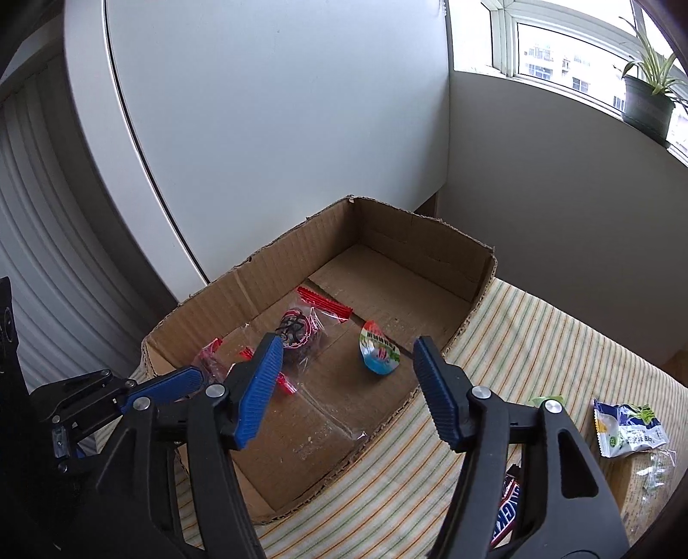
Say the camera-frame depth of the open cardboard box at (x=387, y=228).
Somewhere near 0.265 metres.
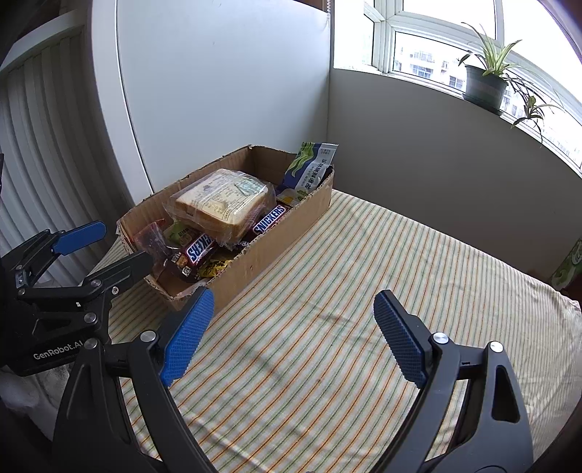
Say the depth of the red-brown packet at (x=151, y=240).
Somewhere near 0.222 metres.
